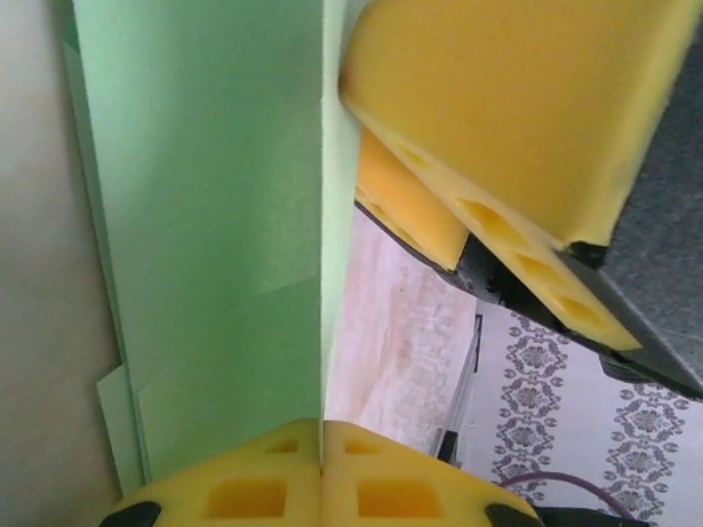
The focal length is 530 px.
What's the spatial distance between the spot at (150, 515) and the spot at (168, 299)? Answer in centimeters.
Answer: 2.7 cm
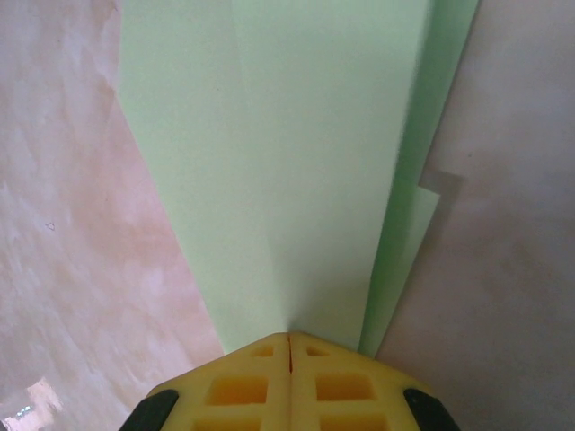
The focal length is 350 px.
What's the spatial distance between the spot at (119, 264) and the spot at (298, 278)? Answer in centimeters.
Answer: 8.0 cm
